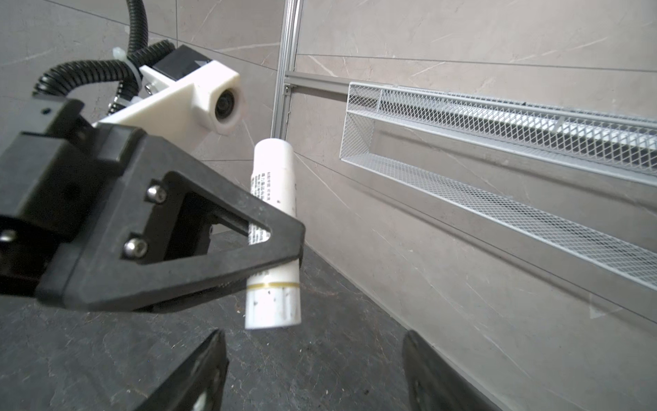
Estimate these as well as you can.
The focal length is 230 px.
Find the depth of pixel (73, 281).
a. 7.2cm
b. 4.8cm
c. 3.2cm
a
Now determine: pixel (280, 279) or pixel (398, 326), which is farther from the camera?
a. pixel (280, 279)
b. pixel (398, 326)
b
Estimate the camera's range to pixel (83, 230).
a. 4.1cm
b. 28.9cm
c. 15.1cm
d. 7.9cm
d
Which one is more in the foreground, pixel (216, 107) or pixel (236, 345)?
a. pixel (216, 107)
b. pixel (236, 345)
a
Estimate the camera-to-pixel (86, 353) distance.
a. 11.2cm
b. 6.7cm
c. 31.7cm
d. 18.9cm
c
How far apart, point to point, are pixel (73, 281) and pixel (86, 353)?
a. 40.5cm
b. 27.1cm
a
